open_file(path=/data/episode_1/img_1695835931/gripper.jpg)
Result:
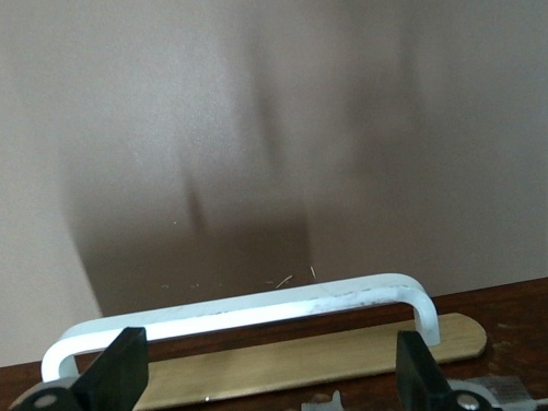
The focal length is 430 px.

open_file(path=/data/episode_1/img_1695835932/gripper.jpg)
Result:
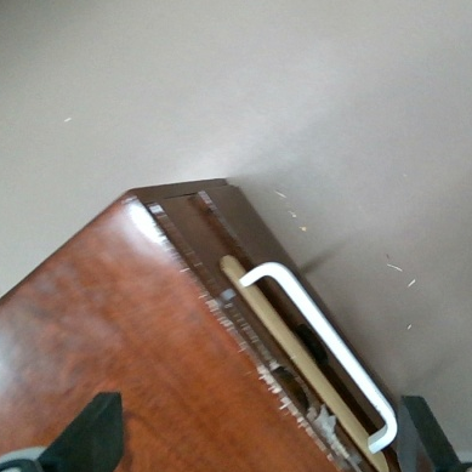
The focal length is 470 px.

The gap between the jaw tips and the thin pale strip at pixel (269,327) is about 175 mm.
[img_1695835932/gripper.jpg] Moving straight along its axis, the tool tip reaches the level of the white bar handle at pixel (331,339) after 175 mm.
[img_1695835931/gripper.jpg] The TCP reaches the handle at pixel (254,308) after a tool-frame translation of 8 mm to the left, 10 mm up and 6 mm forward.
